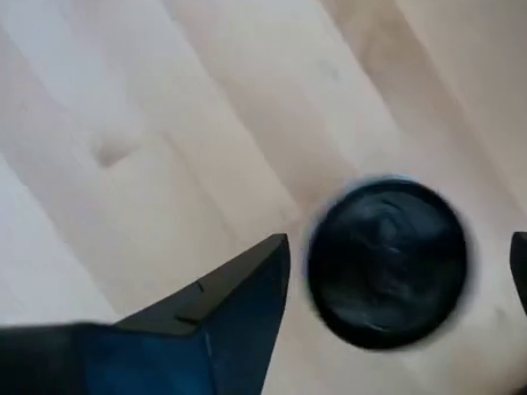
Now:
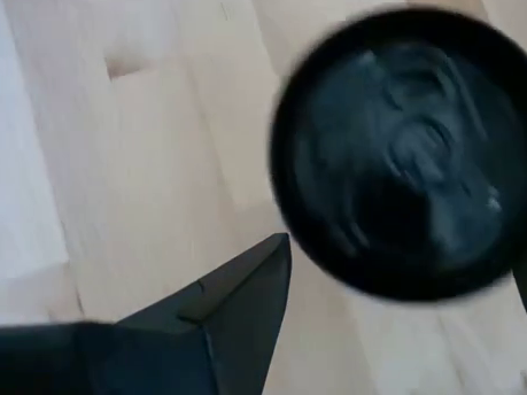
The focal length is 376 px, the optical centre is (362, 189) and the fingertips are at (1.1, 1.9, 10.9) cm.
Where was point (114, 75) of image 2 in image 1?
[106, 165]
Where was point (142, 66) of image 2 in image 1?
[130, 149]
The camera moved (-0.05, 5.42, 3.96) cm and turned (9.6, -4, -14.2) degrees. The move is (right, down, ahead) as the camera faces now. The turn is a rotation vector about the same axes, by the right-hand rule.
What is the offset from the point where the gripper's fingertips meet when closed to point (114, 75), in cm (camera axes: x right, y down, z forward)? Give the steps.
Same point in image 1: (106, 165)
Lens distortion: small
Corrected for the turn = (106, 165) rotated by (-9.6, 4, 14.2) degrees = (150, 171)
Disparity in y = 171 − 75 = 96 px
Pixels from centre = 171 − 189 = -18 px
Depth = (focal length × move down − pixels from centre × move ahead) / disparity = (376 × 5.42 − (-18) × 3.96) / 96 = (2037.92 − (-71.28)) / 96 = 2109.2 / 96 = 22.0 cm
Right of the camera ≈ -14.7 cm
Down from the camera ≈ -6.8 cm
Offset = (right, down, depth) − fingertips = (-14.7, -6.8, 22.0) − (1.1, 1.9, 10.9) = (-15.8, -8.7, 11.1) cm
If I closed now, would that point be between the fingertips? no
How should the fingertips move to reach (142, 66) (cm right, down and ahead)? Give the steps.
Same point in image 1: (130, 149)
Lens distortion: small
Corrected for the turn = (130, 149) rotated by (-9.6, 4, 14.2) degrees = (176, 162)
Disparity in y = 162 − 66 = 96 px
Pixels from centre = 162 − 189 = -27 px
Depth = (focal length × move down − pixels from centre × move ahead) / disparity = (376 × 5.42 − (-27) × 3.96) / 96 = (2037.92 − (-106.92)) / 96 = 2144.84 / 96 = 22.3 cm
Right of the camera ≈ -13.1 cm
Down from the camera ≈ -7.5 cm
Offset = (right, down, depth) − fingertips = (-13.1, -7.5, 22.3) − (1.1, 1.9, 10.9) = (-14.2, -9.4, 11.4) cm
If I closed now, would that point be between the fingertips? no
